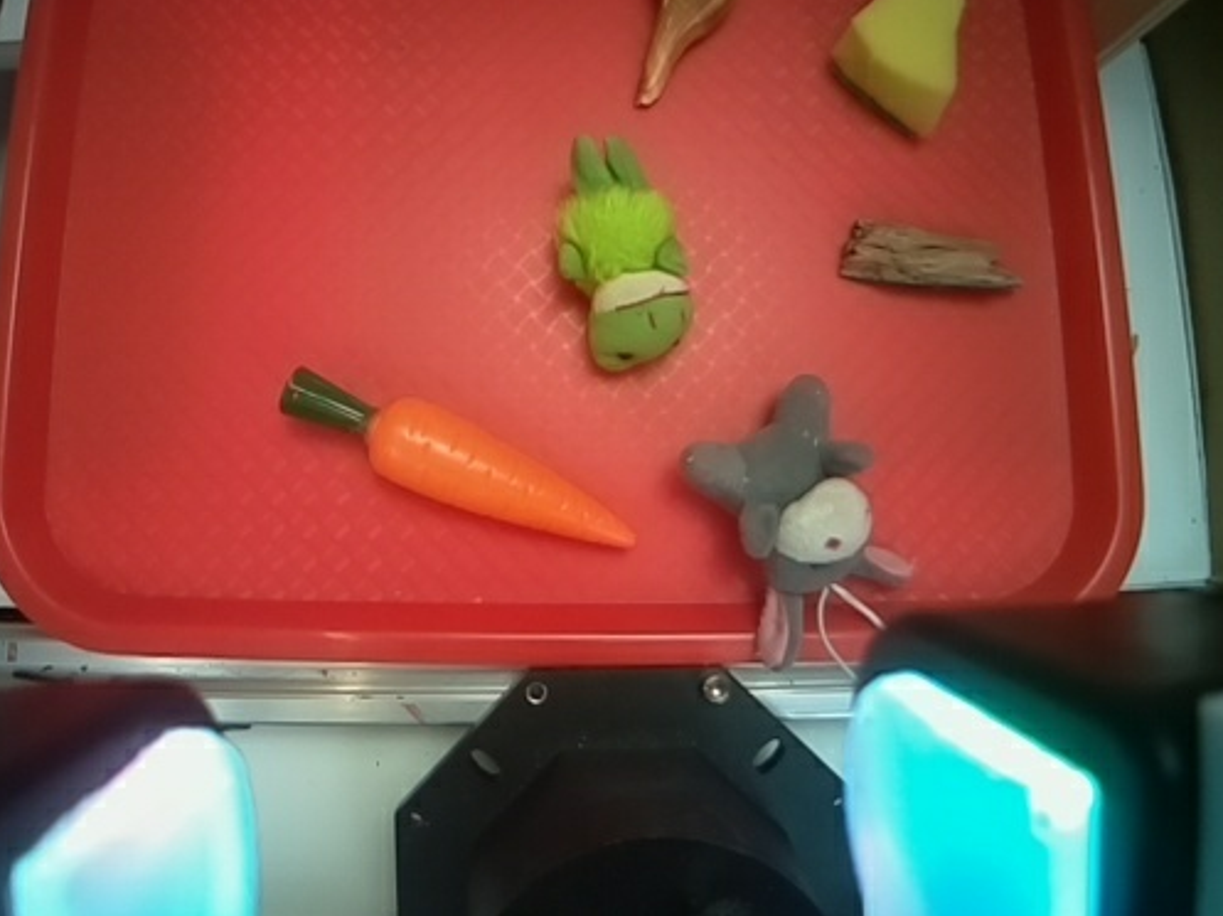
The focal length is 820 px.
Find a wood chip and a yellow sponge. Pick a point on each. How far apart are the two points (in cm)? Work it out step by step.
Wood chip: at (928, 257), depth ≈ 28.6 cm
Yellow sponge: at (909, 35), depth ≈ 28.4 cm
Difference across the image ≈ 8.0 cm
Depth difference = 28.6 − 28.4 = 0.2 cm
Distance = √(difference across the image² + depth difference²) = √(8.0² + 0.2²) = 8.0 cm
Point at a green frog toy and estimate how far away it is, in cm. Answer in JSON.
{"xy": [623, 252], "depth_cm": 26.9}
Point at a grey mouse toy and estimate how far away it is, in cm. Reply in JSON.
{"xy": [788, 493], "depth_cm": 25.8}
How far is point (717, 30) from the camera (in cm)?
31.1
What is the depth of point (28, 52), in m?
0.30
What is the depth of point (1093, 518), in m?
0.29
